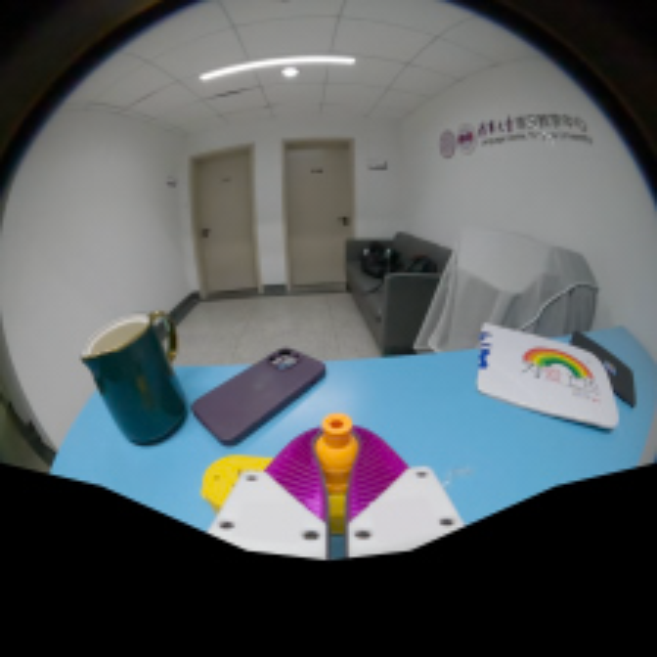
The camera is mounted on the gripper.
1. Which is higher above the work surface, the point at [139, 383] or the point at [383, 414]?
the point at [139, 383]
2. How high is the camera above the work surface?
199 millimeters
